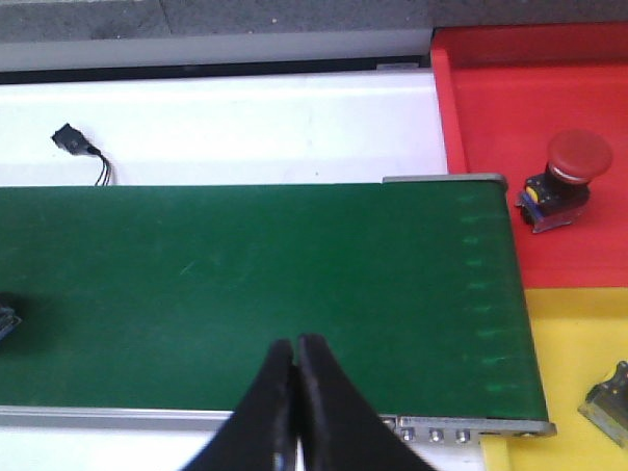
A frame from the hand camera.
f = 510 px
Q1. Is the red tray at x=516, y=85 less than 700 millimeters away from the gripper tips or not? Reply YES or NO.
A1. YES

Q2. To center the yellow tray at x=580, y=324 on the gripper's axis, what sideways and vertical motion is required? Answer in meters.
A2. right by 0.187 meters; down by 0.100 meters

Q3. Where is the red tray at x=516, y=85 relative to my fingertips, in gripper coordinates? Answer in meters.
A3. right by 0.193 meters; up by 0.039 meters; forward by 0.359 meters

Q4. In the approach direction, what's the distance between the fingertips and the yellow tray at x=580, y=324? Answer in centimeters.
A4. roughly 19.4 centimeters

